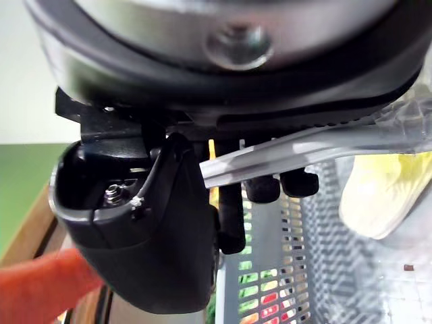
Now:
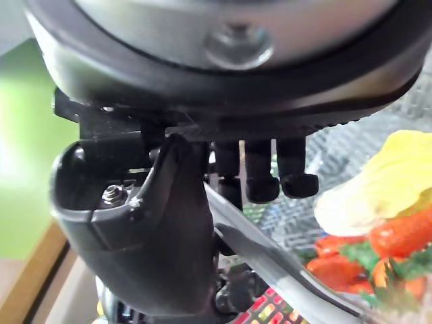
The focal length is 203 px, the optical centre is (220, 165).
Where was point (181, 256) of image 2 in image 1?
on the gripper
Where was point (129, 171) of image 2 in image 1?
moved
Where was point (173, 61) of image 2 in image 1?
moved
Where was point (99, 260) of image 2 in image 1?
on the gripper
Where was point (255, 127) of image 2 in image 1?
on the gripper
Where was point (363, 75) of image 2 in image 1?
on the gripper
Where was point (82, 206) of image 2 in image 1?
on the gripper
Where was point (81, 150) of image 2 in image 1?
on the gripper
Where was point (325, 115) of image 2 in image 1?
on the gripper
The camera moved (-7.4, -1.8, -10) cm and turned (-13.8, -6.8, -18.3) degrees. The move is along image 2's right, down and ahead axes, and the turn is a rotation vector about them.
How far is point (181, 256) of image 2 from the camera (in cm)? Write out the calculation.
Same point in image 1: it moves with the camera, so can't triangulate
Depth ≈ 6.5 cm
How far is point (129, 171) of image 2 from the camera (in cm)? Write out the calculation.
Same point in image 1: it moved, so can't triangulate
Depth ≈ 6.0 cm
